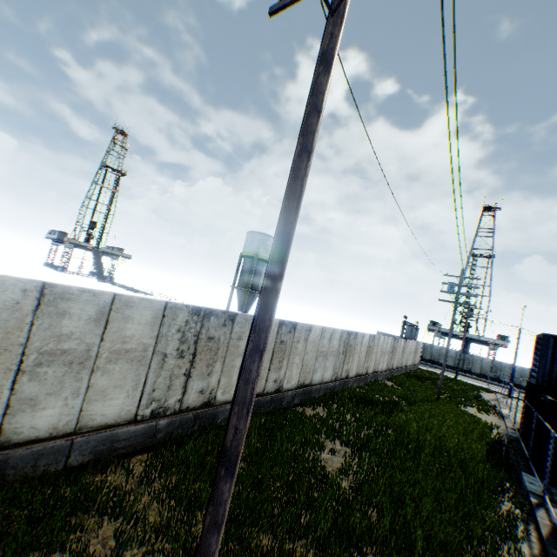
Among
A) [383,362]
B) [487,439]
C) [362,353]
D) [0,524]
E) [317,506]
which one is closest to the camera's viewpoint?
[0,524]

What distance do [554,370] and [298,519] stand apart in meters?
16.3

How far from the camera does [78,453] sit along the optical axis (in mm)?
5738

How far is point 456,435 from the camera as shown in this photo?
12.8 meters

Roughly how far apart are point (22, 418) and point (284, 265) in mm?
5638

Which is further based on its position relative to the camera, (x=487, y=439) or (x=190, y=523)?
(x=487, y=439)

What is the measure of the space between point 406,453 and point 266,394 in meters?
5.39

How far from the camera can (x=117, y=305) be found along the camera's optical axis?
235 inches

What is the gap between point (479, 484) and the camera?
345 inches

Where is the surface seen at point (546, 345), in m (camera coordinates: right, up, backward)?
(14.17, -3.52, -14.74)

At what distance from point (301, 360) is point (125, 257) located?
2632 inches

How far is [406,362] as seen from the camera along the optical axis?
30.6 metres

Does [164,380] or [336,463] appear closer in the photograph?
[164,380]

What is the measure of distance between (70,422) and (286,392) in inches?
313

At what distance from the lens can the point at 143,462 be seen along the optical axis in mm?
6605

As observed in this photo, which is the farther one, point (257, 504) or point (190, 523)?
point (257, 504)

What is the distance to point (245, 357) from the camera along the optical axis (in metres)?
3.07

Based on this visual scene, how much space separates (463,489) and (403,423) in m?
4.92

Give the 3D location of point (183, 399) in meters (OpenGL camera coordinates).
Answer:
(-2.62, -3.34, -7.67)

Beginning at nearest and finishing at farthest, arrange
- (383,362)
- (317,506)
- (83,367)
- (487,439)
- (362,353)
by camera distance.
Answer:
(83,367) < (317,506) < (487,439) < (362,353) < (383,362)

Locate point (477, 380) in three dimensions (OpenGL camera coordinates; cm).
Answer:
(3035, -1561, -4250)

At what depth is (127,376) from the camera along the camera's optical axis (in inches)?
250

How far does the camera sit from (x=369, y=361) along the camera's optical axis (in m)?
20.2
